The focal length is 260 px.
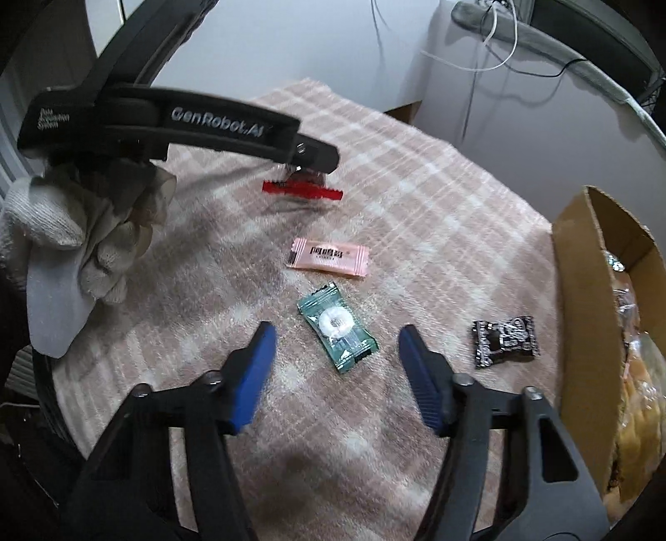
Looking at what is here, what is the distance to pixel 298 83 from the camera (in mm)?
296

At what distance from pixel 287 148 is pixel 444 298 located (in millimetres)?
120

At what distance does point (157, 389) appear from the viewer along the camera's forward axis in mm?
110

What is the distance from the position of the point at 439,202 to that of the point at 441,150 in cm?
7.8

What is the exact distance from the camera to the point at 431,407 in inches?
2.83

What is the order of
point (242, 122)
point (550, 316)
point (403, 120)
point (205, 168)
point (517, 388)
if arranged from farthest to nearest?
point (403, 120) → point (205, 168) → point (550, 316) → point (517, 388) → point (242, 122)

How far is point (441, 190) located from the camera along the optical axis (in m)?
0.19

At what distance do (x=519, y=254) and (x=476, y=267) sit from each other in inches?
1.90

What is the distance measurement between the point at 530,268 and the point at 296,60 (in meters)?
0.39

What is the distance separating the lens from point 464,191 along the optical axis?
192 millimetres

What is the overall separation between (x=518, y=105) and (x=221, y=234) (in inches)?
24.25

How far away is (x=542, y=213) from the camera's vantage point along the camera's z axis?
1.531 ft

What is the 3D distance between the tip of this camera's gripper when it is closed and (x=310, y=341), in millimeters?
15

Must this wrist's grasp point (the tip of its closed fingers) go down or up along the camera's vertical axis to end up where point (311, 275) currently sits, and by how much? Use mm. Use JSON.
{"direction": "up", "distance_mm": 29}

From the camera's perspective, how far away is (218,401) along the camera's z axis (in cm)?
6.6

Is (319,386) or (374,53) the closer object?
(319,386)

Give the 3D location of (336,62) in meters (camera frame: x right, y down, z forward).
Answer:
(0.004, -0.336, 0.334)

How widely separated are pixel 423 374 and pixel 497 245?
0.13 metres

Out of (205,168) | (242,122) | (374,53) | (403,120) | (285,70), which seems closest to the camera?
(242,122)

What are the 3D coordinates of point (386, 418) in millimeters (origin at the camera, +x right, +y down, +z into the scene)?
(26, 79, 111)

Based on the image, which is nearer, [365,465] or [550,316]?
[365,465]

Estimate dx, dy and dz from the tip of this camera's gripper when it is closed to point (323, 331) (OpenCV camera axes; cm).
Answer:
(-0.7, 0.0, 0.2)

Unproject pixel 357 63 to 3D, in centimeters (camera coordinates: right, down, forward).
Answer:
(4.2, -36.0, 36.0)

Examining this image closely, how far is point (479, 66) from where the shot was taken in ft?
1.24

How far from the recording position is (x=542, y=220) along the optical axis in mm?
182

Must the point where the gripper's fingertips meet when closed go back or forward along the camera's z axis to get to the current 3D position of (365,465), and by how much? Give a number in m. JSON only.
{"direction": "back", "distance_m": 0.033}

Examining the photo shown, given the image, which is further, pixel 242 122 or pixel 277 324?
pixel 277 324
